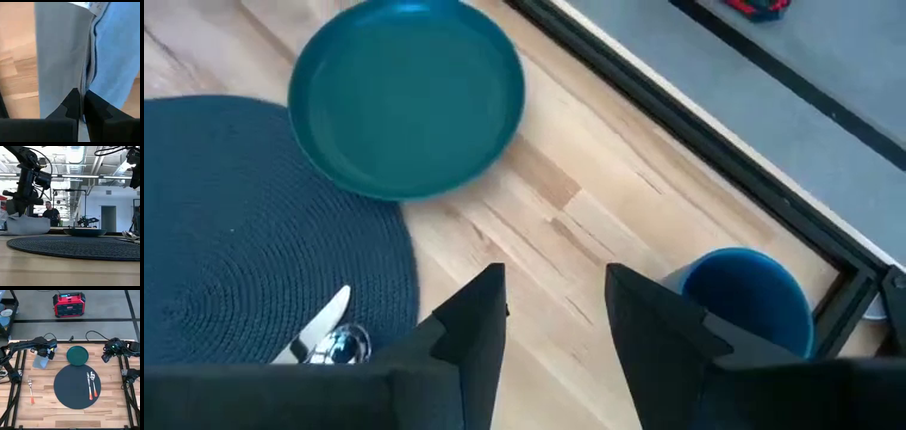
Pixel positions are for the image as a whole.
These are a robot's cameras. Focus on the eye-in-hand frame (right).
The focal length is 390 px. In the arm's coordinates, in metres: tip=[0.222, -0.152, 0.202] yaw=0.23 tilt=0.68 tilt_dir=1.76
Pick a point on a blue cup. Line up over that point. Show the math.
Blue cup: at (745, 298)
Going straight down, the gripper lands at: (525, 323)
Gap right in the picture ≈ 0.153 m
Gap up in the picture ≈ 0.016 m
Picture right, in the arm's axes = (cos(yaw), sin(yaw)) = (cos(0.23), sin(0.23)) = (0.974, 0.228)
Picture up, in the arm's axes = (-sin(yaw), cos(yaw)) = (-0.228, 0.974)
Move = gap right × picture right + gap up × picture up = 0.153 × (0.974, 0.228) + 0.016 × (-0.228, 0.974) = (0.145, 0.050) m
Target = tip + move = (0.222, -0.152) + (0.145, 0.050) = (0.367, -0.102) m
Length of the move = √(0.145² + 0.050²) = 0.153 m
Already lined up (within 0.02 m)? 0.153 ≥ 0.02, so no
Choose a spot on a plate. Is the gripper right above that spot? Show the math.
Plate: at (407, 114)
Going straight down, the gripper lands at: (525, 323)
Gap right in the picture ≈ -0.109 m
Gap up in the picture ≈ 0.183 m
Picture right, in the arm's axes = (cos(yaw), sin(yaw)) = (cos(0.23), sin(0.23)) = (0.974, 0.228)
Picture up, in the arm's axes = (-sin(yaw), cos(yaw)) = (-0.228, 0.974)
Move = gap right × picture right + gap up × picture up = -0.109 × (0.974, 0.228) + 0.183 × (-0.228, 0.974) = (-0.148, 0.153) m
Target = tip + move = (0.222, -0.152) + (-0.148, 0.153) = (0.074, 0.001) m
Length of the move = √((-0.148)² + 0.153²) = 0.213 m
Lined up (within 0.02 m)? 0.213 ≥ 0.02, so no
